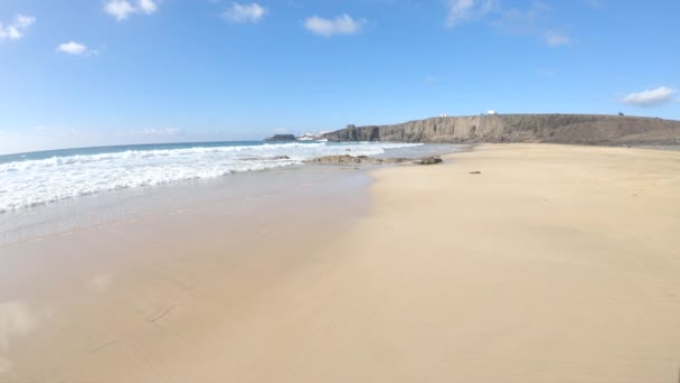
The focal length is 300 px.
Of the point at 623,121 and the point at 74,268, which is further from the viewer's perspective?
the point at 623,121

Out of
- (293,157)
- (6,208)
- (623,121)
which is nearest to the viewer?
(6,208)

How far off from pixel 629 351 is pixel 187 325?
3522mm

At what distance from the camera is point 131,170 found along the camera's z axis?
15453 mm

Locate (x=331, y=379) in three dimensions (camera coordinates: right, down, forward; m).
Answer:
(-0.06, 1.27, 2.02)

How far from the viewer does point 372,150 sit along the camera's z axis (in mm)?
38062

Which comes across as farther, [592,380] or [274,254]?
[274,254]

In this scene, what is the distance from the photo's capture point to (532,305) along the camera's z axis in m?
2.78

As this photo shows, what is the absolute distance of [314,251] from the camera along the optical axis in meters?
4.43

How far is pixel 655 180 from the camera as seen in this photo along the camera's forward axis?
29.3ft

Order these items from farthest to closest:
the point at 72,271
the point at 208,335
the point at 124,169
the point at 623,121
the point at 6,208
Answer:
1. the point at 623,121
2. the point at 124,169
3. the point at 6,208
4. the point at 72,271
5. the point at 208,335

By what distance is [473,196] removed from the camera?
316 inches

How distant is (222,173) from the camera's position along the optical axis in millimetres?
14602

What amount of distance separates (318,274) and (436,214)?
3.55 meters

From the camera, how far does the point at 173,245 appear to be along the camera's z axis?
475 centimetres

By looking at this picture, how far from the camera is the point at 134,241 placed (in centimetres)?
501

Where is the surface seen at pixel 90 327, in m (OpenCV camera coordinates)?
(-2.28, 1.24, 2.72)

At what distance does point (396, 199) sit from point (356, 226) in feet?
8.73

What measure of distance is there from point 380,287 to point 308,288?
80cm

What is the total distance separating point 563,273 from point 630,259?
3.85ft

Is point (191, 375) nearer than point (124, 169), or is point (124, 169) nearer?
point (191, 375)

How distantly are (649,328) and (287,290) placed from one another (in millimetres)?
3191

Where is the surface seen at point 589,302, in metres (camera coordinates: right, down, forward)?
(2.34, 1.04, 2.80)
